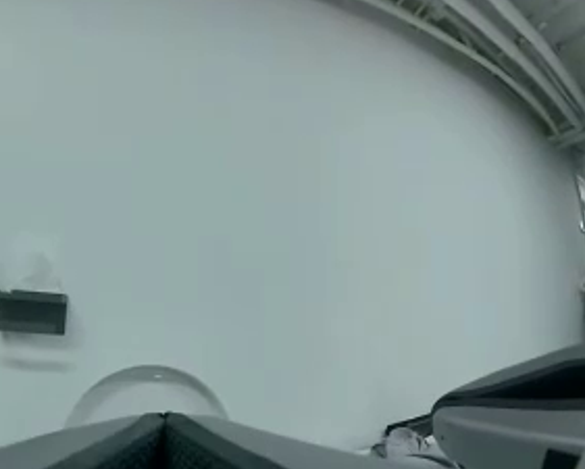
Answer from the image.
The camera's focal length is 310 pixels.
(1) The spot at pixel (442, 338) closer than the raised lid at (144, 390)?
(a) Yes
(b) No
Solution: b
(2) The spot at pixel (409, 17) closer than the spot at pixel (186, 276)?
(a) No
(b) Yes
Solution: a
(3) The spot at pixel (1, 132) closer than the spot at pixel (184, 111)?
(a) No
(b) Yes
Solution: b
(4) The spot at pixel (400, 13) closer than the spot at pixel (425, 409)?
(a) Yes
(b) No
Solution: b
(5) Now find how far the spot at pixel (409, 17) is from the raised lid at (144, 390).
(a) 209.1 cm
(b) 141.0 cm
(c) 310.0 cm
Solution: a
